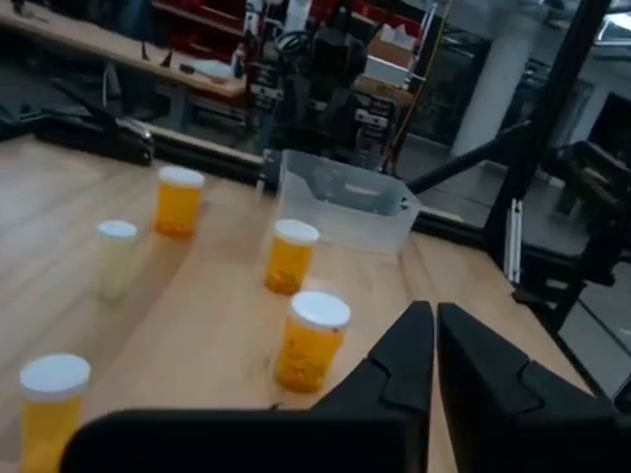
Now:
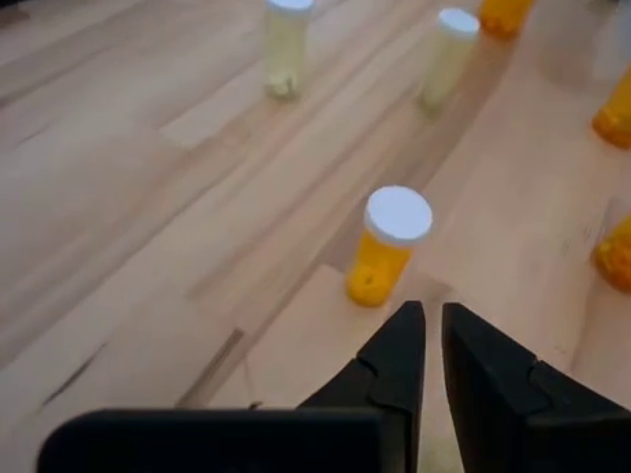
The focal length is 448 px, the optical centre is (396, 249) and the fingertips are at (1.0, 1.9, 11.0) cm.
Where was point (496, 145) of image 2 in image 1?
[180, 316]
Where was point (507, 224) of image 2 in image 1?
[196, 371]
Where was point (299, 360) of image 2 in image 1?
out of view
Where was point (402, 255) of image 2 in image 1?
[70, 410]
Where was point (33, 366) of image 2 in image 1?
out of view
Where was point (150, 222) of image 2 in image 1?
out of view
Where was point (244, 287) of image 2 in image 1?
out of view
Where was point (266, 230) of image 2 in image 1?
out of view
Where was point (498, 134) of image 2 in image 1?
[181, 307]
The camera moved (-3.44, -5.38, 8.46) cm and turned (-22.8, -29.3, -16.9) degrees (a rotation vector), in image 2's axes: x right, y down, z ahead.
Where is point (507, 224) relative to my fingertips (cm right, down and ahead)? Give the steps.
Match in image 1: (196, 371)
Lens distortion: small
Without the rotation = (196, 371) rotated by (22.8, 29.3, 16.9) degrees = (439, 161)
Shift in x = 439 − 507 = -68 px
Pixels from centre = 439 − 396 = 43 px
Depth = (focal length × move right − pixels from centre × move ahead) ÷ shift = (448 × (-3.44) − 43 × 8.46) ÷ (-68) = (-1541.12 − 363.78) ÷ (-68) = -1904.9 ÷ (-68) = 28.0 cm
Right of the camera = (x − centre x) × depth ÷ focal length = (507 − 396) × 28.0 ÷ 448 = 6.9 cm
Down from the camera = (y − centre y) × depth ÷ focal length = (224 − 249) × 28.0 ÷ 448 = -1.6 cm
From the fingertips = (right, down, depth) − fingertips = (6.9, -1.6, 28.0) − (1.0, 1.9, 11.0) = (5.9, -3.5, 17.0) cm
Is that point where the fingertips would close? no
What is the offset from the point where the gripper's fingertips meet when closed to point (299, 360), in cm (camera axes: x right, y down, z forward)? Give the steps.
Match in image 1: out of view, so can't triangulate
Depth by eye ≈ 19.3 cm
Right of the camera = (x − centre x) × depth ÷ focal length = (299 − 396) × 19.3 ÷ 448 = -4.2 cm
Down from the camera = (y − centre y) × depth ÷ focal length = (360 − 249) × 19.3 ÷ 448 = 4.8 cm
From the fingertips = (right, down, depth) − fingertips = (-4.2, 4.8, 19.3) − (1.0, 1.9, 11.0) = (-5.2, 2.9, 8.3) cm
Is that point where the fingertips would close? no
